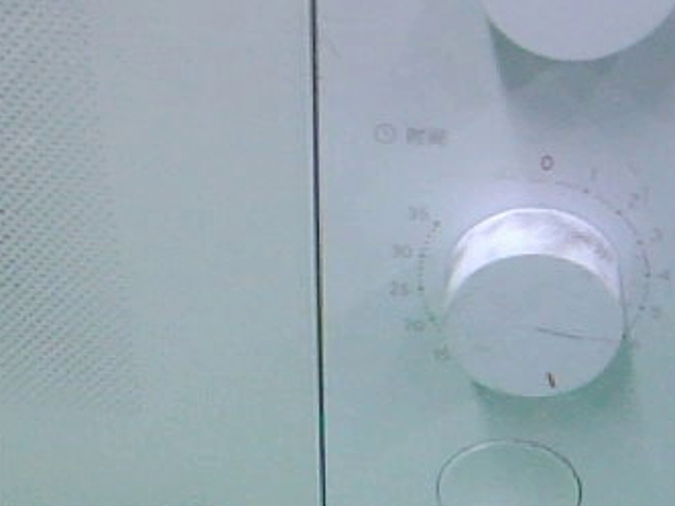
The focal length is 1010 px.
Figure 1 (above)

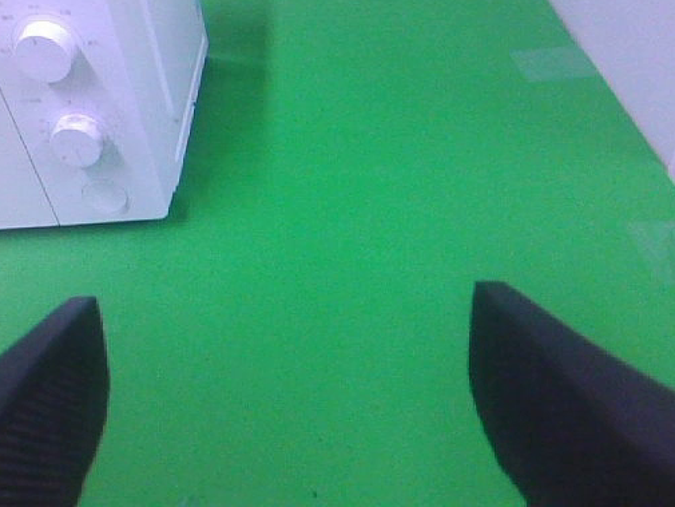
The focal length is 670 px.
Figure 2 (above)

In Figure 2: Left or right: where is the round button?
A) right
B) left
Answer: B
